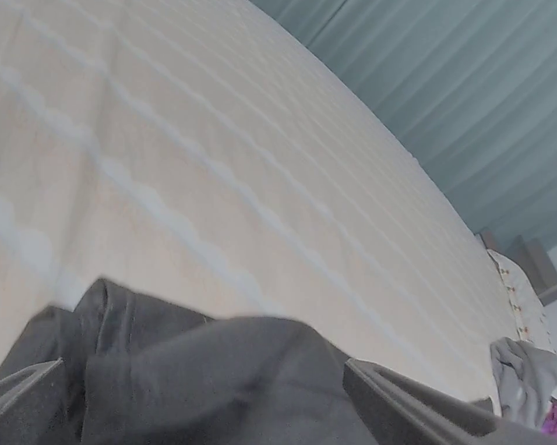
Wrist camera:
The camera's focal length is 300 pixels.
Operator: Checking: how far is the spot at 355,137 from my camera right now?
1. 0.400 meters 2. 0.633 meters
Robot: 2.
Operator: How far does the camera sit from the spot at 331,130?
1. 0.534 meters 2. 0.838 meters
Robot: 1.
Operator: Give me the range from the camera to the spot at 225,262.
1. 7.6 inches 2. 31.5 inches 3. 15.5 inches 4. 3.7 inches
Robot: 1.
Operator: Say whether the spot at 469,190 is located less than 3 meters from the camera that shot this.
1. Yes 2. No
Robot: 1.
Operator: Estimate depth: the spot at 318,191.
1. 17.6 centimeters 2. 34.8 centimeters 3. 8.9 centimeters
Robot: 2.
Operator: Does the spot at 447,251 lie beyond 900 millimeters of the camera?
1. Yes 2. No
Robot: 2.
